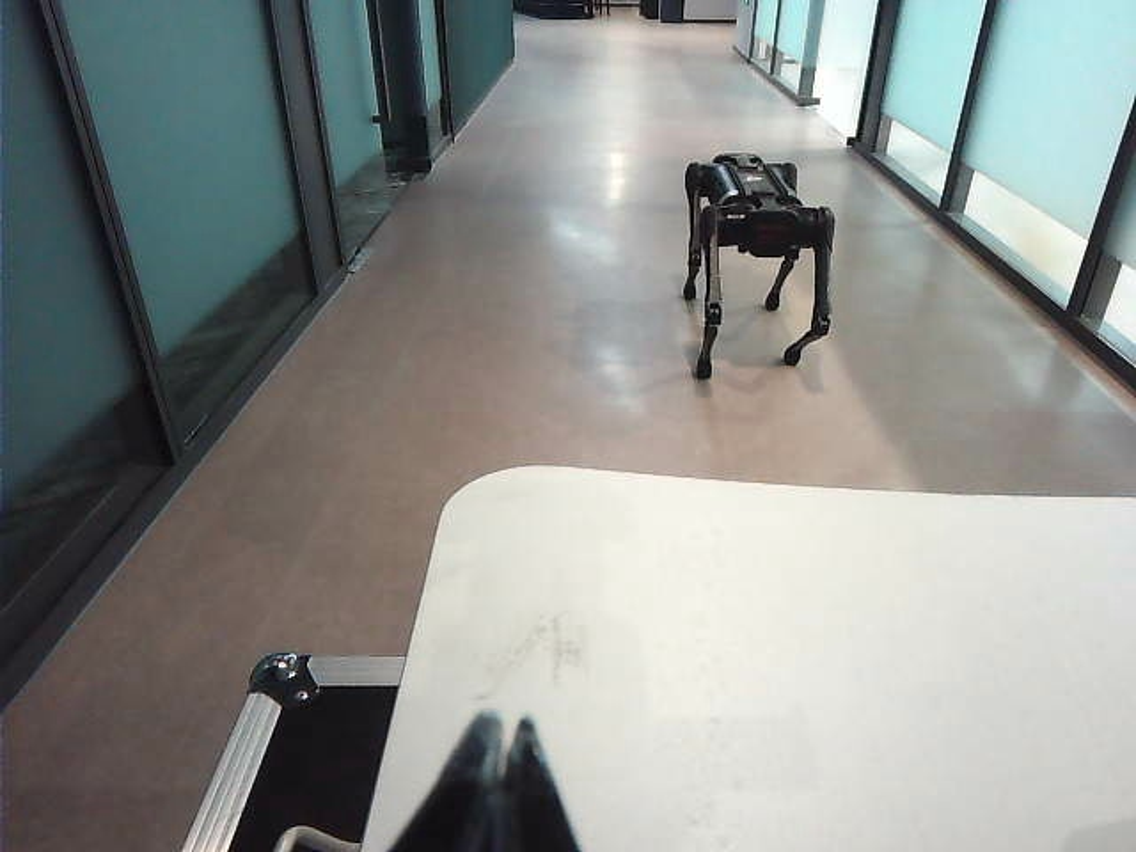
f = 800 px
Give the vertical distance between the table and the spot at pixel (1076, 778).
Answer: Its height is 0.0 centimetres.
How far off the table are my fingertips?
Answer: The drop is 14.5 centimetres.
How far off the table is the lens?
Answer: The camera is at 22.5 centimetres.
